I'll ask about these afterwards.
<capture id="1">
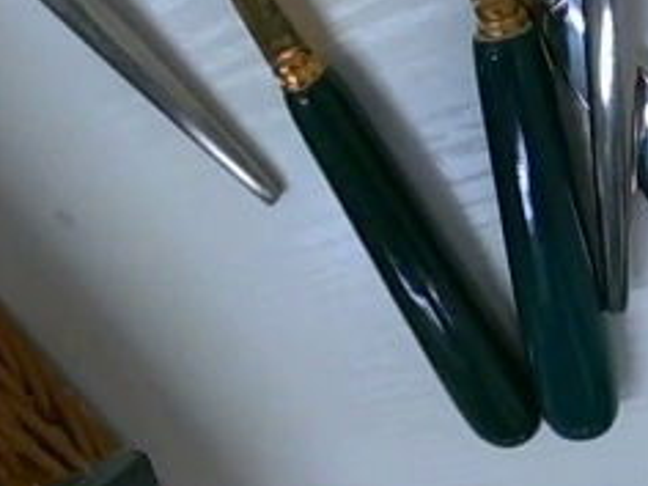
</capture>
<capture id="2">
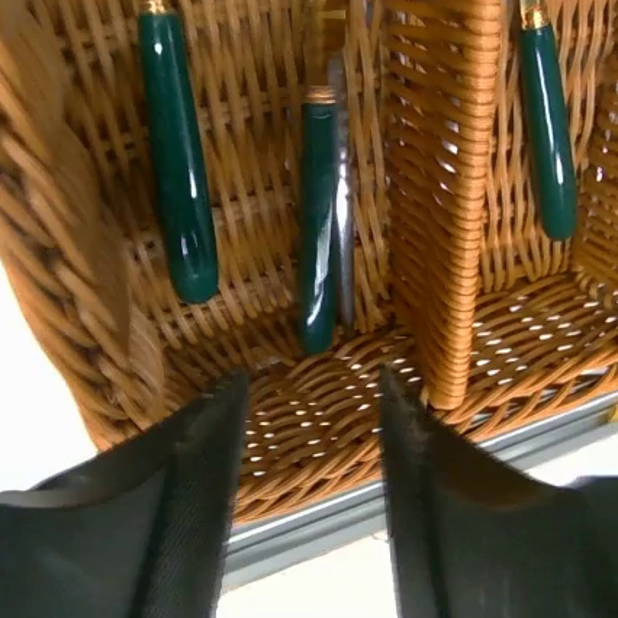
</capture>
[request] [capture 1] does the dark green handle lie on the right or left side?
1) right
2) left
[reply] 1
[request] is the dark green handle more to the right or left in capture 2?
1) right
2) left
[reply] 2
